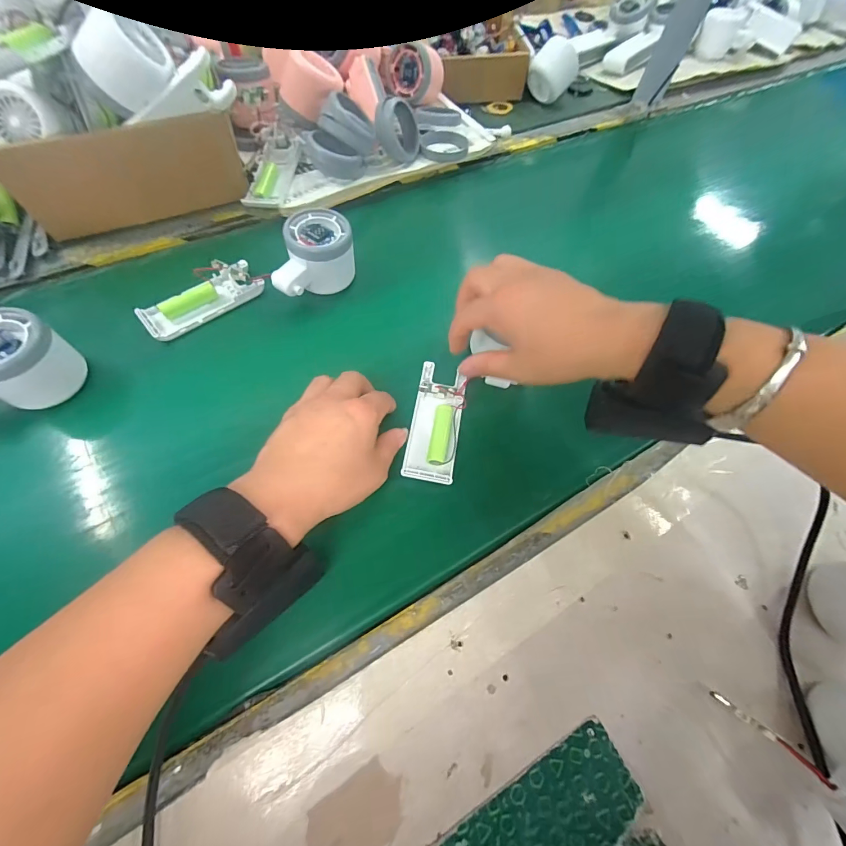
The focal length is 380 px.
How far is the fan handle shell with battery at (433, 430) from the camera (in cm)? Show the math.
Edge pixels: (433, 362), (410, 478)
True span ≈ 9.6 cm
Apparent span = √((433 − 410)² + (478 − 362)²) = 118 px
Depth = focal length × true span ÷ apparent span = 380 × 9.6 ÷ 118 = 30.9 cm
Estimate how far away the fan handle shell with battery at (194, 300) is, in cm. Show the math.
Edge pixels: (151, 335), (262, 277)
True span ≈ 11.1 cm
Apparent span = √((262 − 151)² + (335 − 277)²) = 125 px
Depth = focal length × true span ÷ apparent span = 380 × 11.1 ÷ 125 = 33.7 cm
